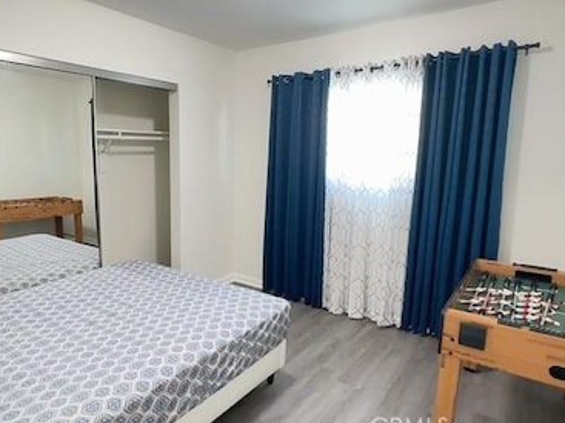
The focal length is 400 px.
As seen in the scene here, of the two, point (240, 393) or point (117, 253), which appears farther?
point (117, 253)

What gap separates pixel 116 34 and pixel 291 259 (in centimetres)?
240

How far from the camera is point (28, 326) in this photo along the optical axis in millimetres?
1862

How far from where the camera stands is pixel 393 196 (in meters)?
3.35

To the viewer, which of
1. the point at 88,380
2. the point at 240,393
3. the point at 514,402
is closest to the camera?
the point at 88,380

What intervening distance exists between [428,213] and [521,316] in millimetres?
1284

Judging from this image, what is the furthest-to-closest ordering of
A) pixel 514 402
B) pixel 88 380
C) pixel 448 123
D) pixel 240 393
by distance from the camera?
pixel 448 123 > pixel 514 402 > pixel 240 393 > pixel 88 380

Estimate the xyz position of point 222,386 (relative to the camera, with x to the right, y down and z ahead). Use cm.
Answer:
(-30, 85, 192)

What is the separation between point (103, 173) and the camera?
9.85 ft

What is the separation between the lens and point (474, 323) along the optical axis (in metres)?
1.76

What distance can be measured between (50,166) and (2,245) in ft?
2.02

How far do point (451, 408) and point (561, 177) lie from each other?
1.80 m

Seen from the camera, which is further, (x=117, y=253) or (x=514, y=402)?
(x=117, y=253)

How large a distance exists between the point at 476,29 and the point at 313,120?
4.14 feet

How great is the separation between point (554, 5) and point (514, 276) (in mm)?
1687

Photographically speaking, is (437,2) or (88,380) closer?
(88,380)

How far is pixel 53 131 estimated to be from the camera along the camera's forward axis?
8.37 feet

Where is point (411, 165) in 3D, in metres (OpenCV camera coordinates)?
(0.95, -0.35, 3.25)

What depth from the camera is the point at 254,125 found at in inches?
154

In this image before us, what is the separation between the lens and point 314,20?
310cm

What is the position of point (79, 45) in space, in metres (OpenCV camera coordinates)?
(-1.35, -1.11, 2.48)

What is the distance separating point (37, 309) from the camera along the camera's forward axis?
2.06m

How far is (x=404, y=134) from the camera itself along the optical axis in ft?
10.6
